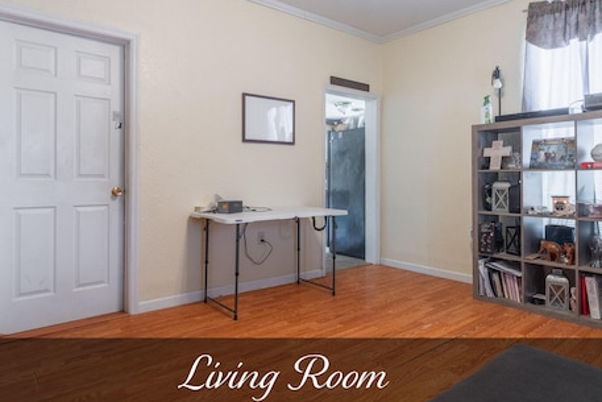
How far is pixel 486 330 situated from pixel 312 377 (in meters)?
1.35

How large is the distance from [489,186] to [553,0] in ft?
5.18

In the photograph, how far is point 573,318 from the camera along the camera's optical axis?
293cm

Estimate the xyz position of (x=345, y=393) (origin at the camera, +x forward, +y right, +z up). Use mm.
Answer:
(1953, 204, -892)

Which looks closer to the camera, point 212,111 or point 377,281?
point 212,111

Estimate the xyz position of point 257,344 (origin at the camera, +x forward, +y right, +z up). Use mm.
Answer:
(2442, -264, -848)

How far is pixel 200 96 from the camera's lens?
3125mm

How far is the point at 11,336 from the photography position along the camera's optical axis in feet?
8.09

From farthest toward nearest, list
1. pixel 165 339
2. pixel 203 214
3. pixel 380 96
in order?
pixel 380 96, pixel 203 214, pixel 165 339

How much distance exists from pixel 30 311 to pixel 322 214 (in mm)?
2151

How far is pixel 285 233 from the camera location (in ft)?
12.4

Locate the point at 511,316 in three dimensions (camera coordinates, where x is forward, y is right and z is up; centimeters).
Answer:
(303, 152, -83)

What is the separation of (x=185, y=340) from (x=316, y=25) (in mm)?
3087

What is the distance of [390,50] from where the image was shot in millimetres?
4463

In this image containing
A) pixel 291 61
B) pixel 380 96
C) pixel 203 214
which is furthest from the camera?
pixel 380 96

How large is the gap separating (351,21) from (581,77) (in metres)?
2.08

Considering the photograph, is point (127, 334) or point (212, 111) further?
point (212, 111)

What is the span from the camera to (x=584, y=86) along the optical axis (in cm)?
310

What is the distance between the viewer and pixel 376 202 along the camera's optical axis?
459cm

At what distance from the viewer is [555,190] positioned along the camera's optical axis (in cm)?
326

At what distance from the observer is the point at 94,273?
2.82m

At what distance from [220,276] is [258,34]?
2.13 m

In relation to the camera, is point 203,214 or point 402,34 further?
point 402,34
